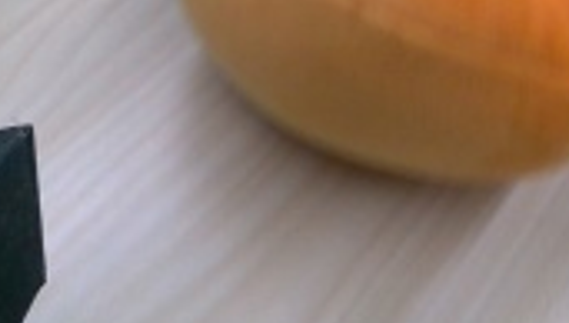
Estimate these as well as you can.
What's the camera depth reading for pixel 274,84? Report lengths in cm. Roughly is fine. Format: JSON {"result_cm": 19}
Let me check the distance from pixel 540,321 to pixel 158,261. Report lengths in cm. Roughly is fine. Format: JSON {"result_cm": 11}
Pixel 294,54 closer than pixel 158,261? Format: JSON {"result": true}
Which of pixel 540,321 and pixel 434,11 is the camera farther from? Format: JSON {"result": "pixel 540,321"}
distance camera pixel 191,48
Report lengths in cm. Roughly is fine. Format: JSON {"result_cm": 25}
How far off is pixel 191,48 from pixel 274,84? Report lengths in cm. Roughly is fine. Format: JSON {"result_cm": 7}
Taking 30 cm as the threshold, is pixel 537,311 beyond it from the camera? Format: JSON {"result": false}
